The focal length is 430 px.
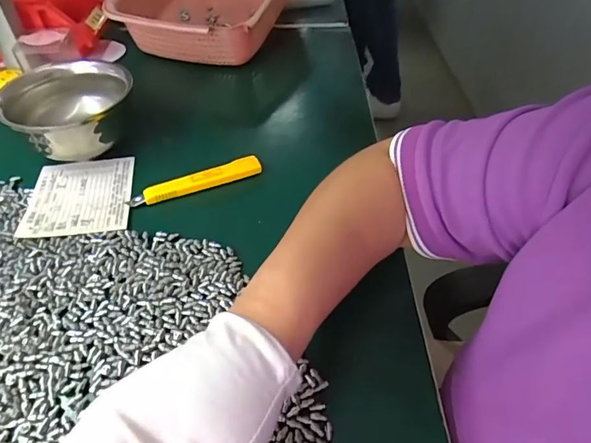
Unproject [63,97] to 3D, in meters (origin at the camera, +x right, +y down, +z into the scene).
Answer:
(-0.250, -0.133, 0.462)

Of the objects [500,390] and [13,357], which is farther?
[13,357]

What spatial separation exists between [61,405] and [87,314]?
0.07m

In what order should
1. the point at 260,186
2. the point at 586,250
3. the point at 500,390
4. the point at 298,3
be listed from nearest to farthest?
1. the point at 586,250
2. the point at 500,390
3. the point at 260,186
4. the point at 298,3

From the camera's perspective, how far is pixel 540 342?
0.24 metres

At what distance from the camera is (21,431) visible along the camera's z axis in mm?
261

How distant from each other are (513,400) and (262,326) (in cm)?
15.1

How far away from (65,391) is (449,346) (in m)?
0.41

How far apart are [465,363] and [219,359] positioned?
18.3cm

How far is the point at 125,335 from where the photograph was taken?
1.000ft

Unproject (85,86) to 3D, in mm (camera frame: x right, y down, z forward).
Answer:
(-229, -147, 467)

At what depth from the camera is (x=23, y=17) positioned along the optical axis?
1.755 feet

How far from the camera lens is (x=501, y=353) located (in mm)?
259

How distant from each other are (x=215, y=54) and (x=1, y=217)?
12.62 inches

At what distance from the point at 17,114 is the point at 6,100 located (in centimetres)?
1.7

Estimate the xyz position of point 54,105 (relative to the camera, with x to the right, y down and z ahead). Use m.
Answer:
(-0.254, -0.122, 0.454)

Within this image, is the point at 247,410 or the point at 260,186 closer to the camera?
the point at 247,410

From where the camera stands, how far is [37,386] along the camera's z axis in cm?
28.1

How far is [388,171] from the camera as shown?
1.034ft

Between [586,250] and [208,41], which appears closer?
[586,250]

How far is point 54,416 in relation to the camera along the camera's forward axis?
0.881 feet

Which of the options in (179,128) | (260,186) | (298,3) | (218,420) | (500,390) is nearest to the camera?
(218,420)

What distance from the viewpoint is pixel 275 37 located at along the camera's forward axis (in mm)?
659
